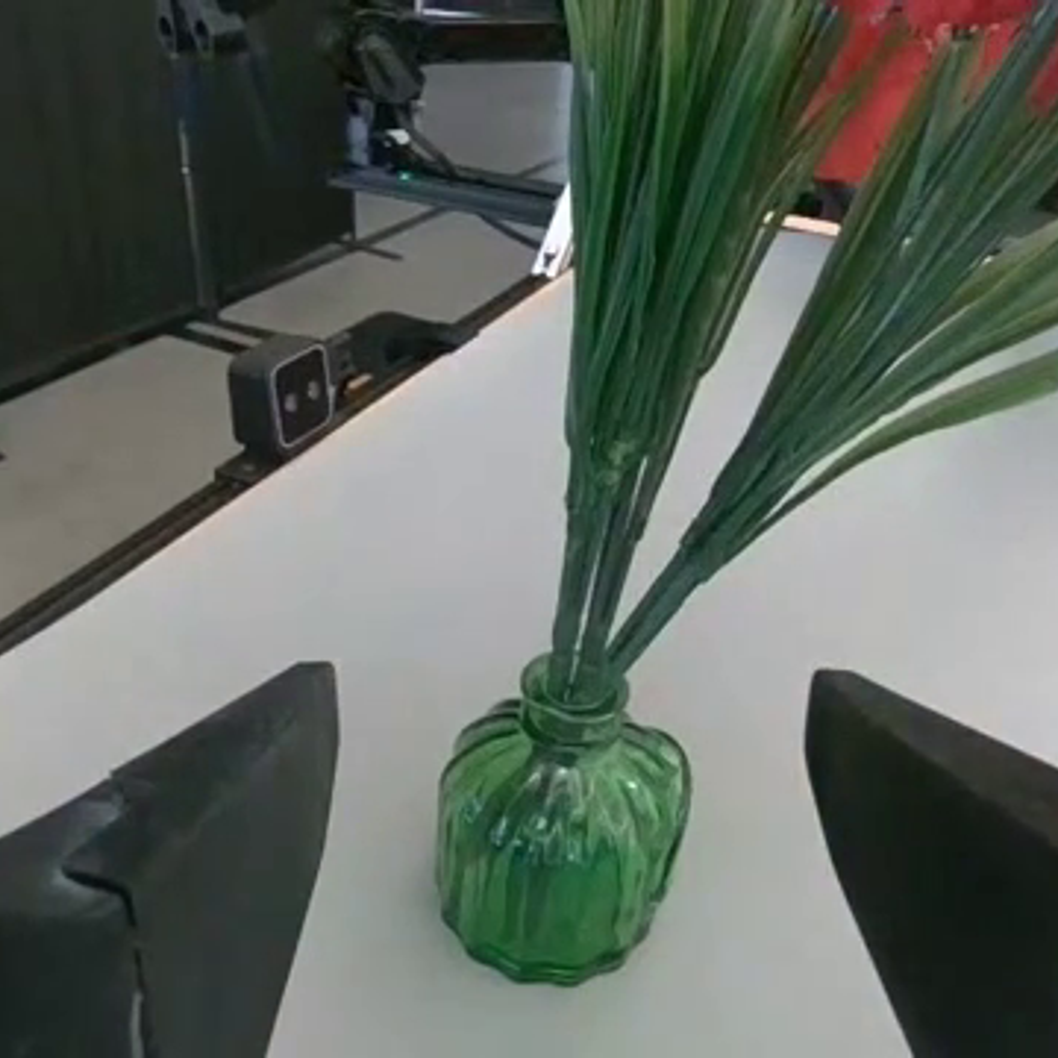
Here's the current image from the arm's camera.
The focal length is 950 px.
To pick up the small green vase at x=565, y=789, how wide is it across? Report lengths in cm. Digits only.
6.3

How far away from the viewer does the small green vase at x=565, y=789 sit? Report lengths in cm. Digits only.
22.8

